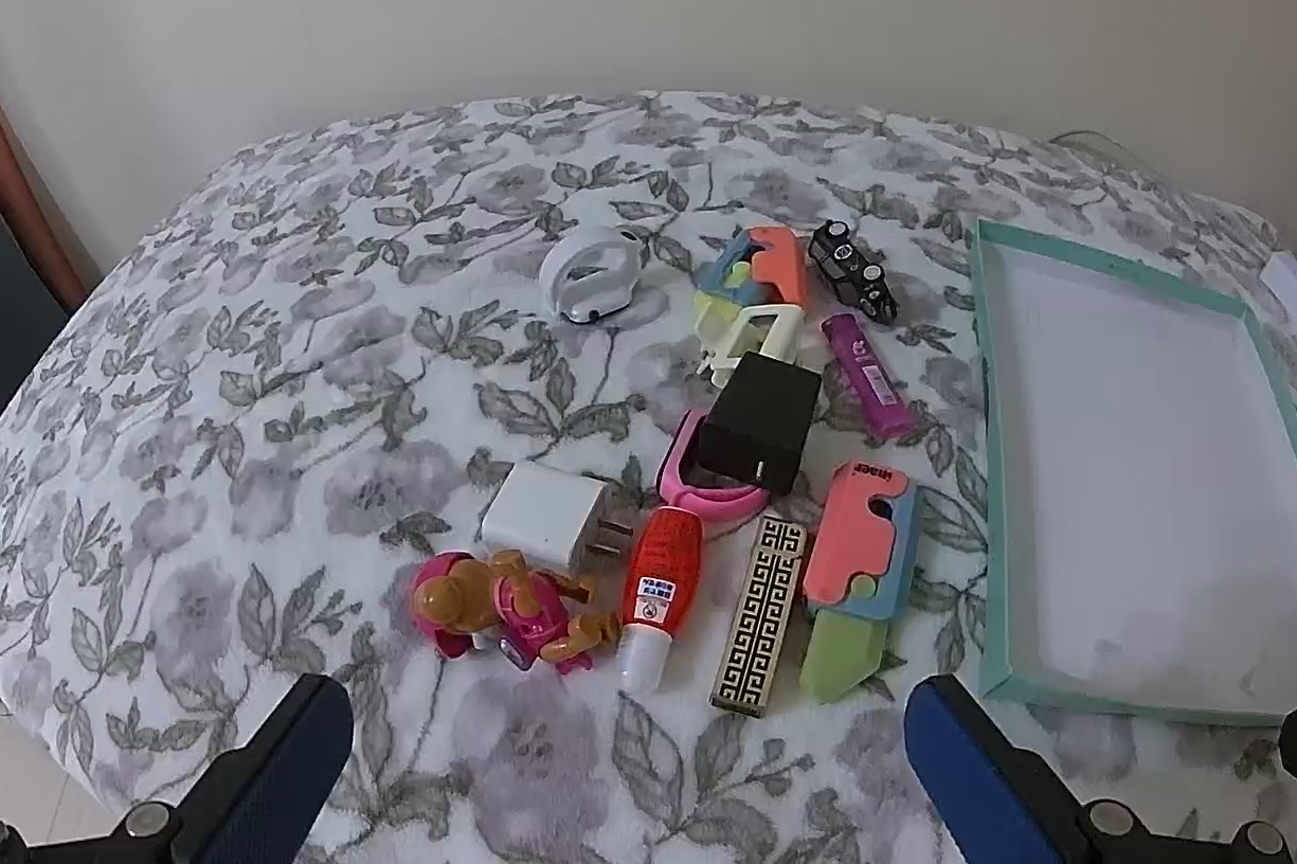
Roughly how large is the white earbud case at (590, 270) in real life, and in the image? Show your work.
Physical size ~ 5.9 cm
Opposite edges: (570, 322), (608, 226)
Size in pixels = sqrt((608 - 570)**2 + (322 - 226)**2) = 103 px
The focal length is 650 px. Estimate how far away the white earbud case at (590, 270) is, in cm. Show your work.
Depth = focal length * physical size / size in pixels = 650 * 5.9 / 103 = 37.2 cm
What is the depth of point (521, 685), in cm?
25.4
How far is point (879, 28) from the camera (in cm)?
45.4
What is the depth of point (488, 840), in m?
0.218
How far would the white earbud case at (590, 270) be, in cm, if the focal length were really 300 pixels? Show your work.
Depth = focal length * physical size / size in pixels = 300 * 5.9 / 103 = 17.2 cm
